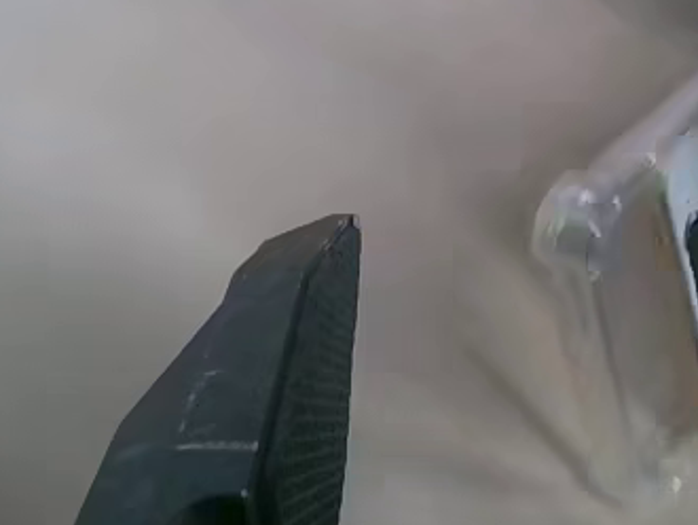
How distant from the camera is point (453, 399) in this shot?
0.154m

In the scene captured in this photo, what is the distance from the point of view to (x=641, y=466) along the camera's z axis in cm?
14.9

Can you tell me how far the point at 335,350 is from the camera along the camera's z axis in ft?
0.279

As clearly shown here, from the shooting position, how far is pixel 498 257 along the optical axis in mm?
170

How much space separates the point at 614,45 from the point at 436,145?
0.061m

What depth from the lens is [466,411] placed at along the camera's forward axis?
0.153m

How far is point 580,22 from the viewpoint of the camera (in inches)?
8.27

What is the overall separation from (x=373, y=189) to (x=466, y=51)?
0.162ft

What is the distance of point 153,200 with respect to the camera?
17.2 centimetres

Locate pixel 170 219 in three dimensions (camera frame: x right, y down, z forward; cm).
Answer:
(-3.5, -0.9, 17.0)

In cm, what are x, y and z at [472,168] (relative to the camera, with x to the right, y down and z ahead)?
(2.7, -2.1, 18.1)

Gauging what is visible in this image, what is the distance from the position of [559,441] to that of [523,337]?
2.1 cm

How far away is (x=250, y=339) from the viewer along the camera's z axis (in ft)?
0.238

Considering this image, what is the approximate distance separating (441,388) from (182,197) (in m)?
0.065

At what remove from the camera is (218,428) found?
0.066 m

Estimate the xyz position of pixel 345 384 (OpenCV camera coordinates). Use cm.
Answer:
(0.0, 1.3, 9.2)
